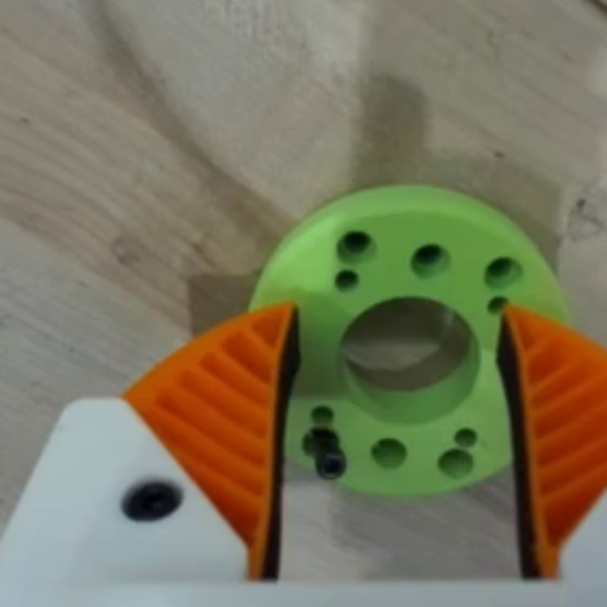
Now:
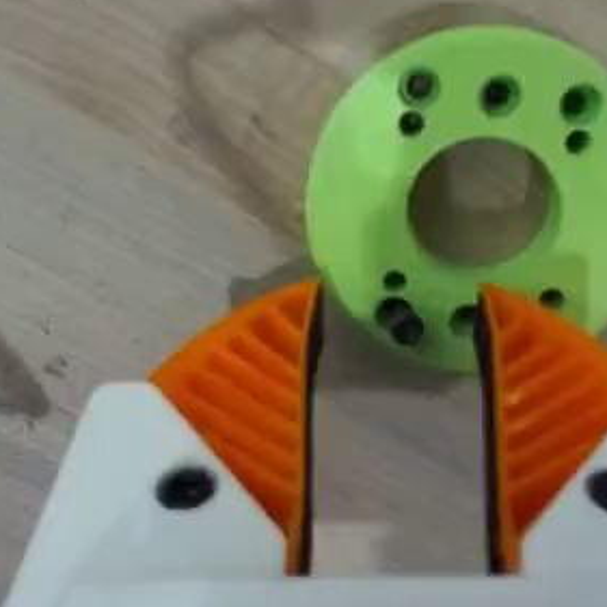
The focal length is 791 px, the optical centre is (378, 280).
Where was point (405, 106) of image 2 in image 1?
[342, 264]
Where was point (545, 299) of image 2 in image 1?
[458, 437]
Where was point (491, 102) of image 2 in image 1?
[422, 265]
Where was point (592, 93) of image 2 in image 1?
[514, 265]
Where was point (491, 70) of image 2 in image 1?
[423, 238]
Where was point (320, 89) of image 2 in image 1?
[263, 226]
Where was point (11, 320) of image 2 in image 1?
out of view
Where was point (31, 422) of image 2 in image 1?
out of view
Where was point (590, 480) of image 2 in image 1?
on the gripper
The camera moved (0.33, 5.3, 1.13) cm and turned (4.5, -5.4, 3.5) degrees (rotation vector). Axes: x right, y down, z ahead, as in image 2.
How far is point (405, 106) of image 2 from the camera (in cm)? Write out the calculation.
Same point in image 1: (342, 264)
Lens distortion: small
Corrected for the turn = (342, 264) rotated by (-4.5, 5.4, -3.5) degrees = (418, 326)
Parallax in y = 326 − 106 = 220 px
Pixels from centre = 326 − 280 = 46 px
Depth = (focal length × move down − pixels from centre × move ahead) ÷ parallax = (791 × 5.3 − 46 × 1.13) ÷ 220 = (4192.3 − 51.98) ÷ 220 = 4140.32 ÷ 220 = 18.8 cm
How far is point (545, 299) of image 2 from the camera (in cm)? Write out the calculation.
Same point in image 1: (458, 437)
Lens distortion: small
Corrected for the turn = (458, 437) rotated by (-4.5, 5.4, -3.5) degrees = (548, 498)
Parallax in y = 498 − 299 = 199 px
Pixels from centre = 498 − 280 = 218 px
Depth = (focal length × move down − pixels from centre × move ahead) ÷ parallax = (791 × 5.3 − 218 × 1.13) ÷ 199 = (4192.3 − 246.34) ÷ 199 = 3945.96 ÷ 199 = 19.8 cm
